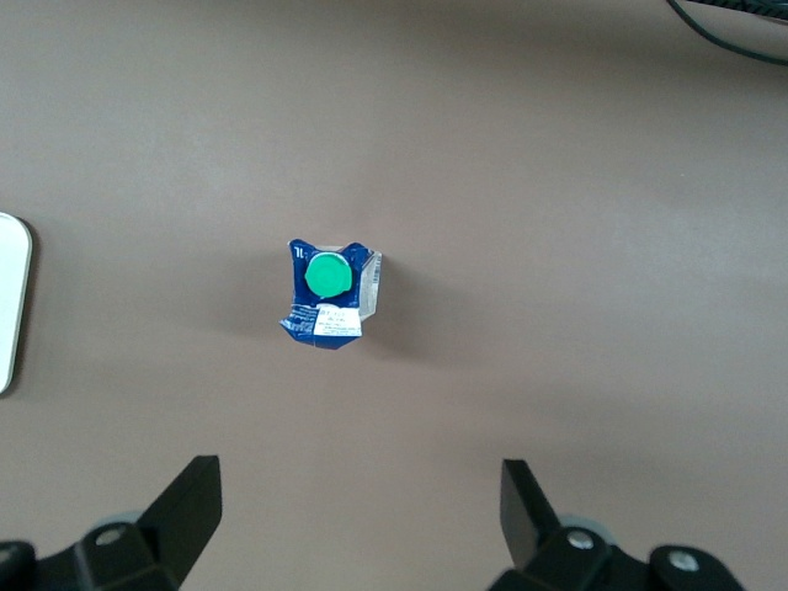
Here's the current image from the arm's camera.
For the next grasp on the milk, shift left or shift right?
left
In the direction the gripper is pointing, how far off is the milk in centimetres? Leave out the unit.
19.0
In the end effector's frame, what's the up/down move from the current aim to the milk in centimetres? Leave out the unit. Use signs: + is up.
3.9
